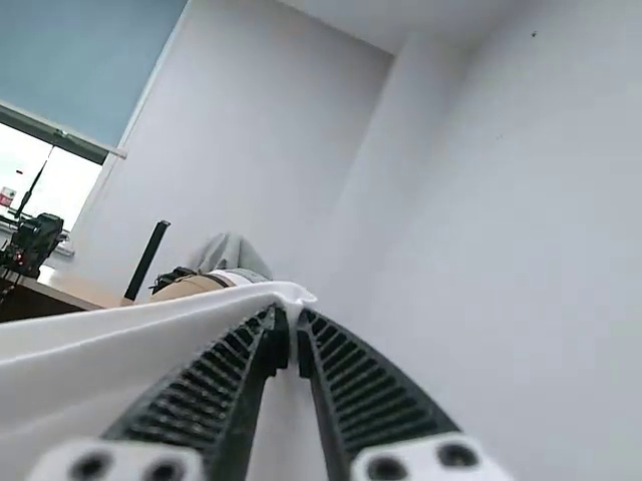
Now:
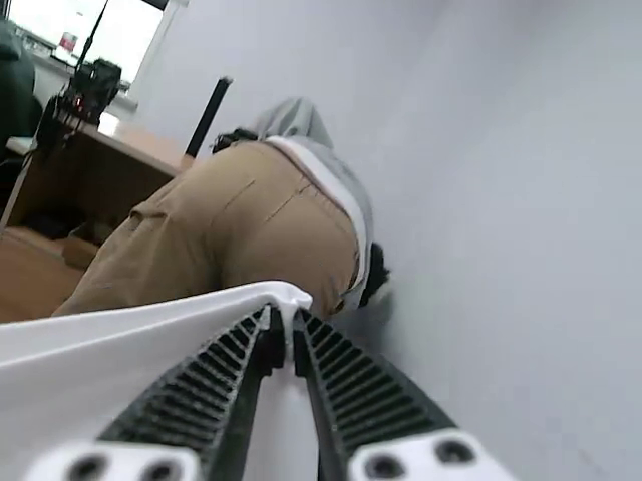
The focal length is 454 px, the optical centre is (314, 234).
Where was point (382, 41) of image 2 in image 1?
[305, 181]
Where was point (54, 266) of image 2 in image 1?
out of view
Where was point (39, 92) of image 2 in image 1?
out of view
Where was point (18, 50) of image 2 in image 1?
out of view
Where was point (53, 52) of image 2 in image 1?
out of view
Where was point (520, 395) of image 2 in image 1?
out of view
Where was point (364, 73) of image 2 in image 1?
[292, 208]
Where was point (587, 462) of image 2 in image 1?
out of view
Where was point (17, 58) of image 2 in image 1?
out of view
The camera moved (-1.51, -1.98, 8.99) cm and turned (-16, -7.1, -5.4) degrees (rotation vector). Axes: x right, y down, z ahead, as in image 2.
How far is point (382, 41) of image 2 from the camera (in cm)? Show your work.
Match in image 1: (305, 181)
Lens distortion: small
Corrected for the turn = (305, 181) rotated by (16, 7.1, 5.4) degrees = (375, 46)
Parallax in x = 375 − 382 = -7 px, too small to triangulate
Depth by eye ≈ 205.1 cm
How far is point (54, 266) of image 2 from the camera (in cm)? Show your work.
Match in image 1: out of view, so can't triangulate
Depth by eye ≈ 105.7 cm
